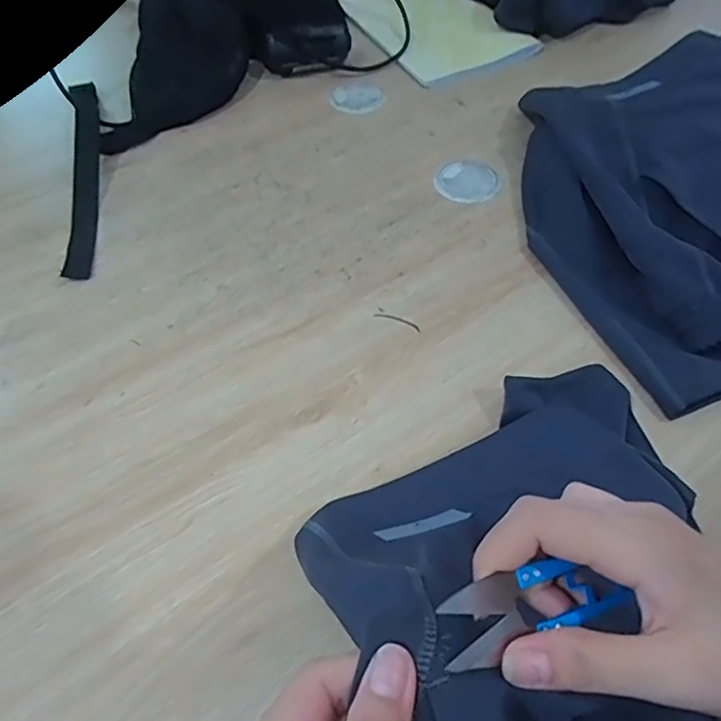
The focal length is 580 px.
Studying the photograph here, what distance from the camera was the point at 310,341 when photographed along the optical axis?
474 mm

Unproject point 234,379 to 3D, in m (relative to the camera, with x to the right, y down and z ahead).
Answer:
(-0.099, 0.015, 0.455)

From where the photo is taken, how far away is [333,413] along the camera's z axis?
1.424ft

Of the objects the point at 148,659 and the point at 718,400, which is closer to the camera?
the point at 148,659

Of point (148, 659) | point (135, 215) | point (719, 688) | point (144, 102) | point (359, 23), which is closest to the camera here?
point (719, 688)

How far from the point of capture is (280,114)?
666 mm

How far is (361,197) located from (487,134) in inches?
6.90

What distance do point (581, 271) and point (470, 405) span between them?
16.5cm

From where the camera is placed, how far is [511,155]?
0.614 meters

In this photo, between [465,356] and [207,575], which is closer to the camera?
[207,575]

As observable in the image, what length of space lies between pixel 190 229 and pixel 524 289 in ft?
1.047

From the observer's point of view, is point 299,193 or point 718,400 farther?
point 299,193

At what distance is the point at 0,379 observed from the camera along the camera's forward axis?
46.0 centimetres

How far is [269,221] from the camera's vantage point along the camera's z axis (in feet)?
1.841

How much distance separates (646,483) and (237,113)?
1.889 ft

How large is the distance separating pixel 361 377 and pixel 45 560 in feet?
0.813

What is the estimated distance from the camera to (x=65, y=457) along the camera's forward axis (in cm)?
41.8

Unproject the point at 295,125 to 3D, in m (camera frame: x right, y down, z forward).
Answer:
(-0.074, -0.265, 0.654)

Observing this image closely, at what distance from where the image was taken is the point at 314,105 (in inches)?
26.63

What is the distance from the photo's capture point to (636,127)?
0.540m

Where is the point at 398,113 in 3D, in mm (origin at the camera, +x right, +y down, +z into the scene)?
(43, -284, 664)

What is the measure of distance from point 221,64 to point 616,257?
516 millimetres

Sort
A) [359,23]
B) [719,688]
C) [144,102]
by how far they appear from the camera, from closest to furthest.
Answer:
[719,688]
[144,102]
[359,23]
